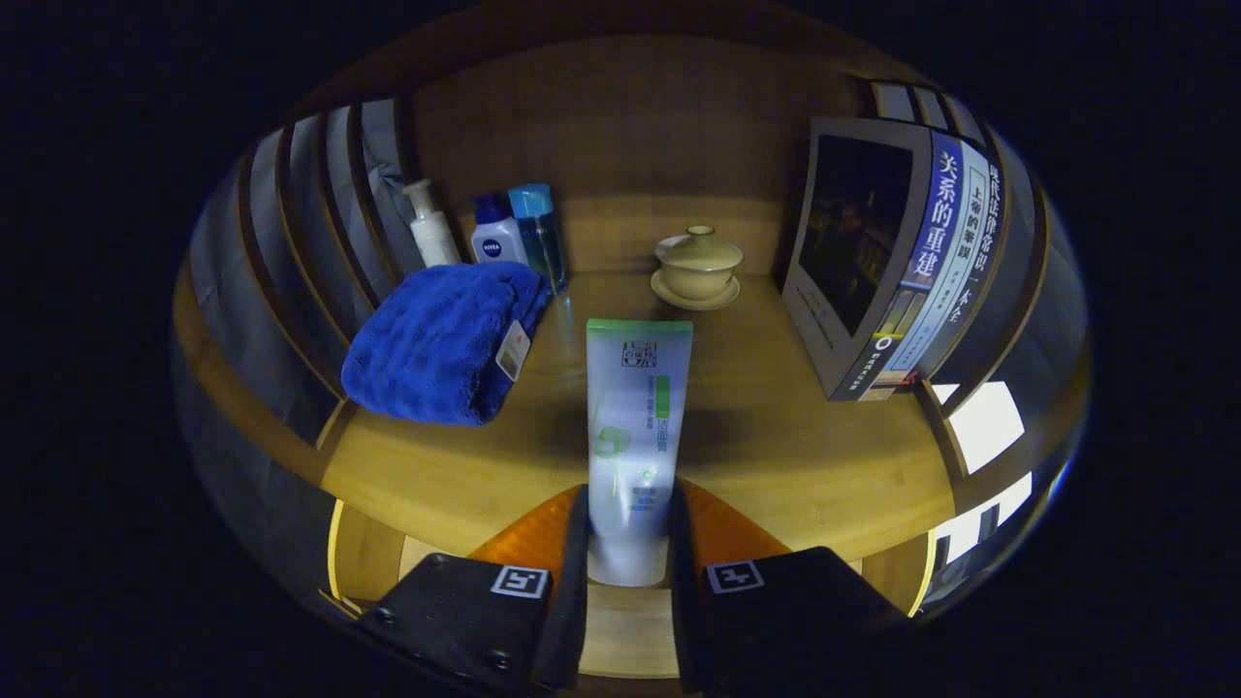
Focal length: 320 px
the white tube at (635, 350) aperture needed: 3.2 cm
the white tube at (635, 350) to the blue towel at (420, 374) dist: 19.0 cm
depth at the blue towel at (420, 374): 20.6 cm
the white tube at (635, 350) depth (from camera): 10.8 cm
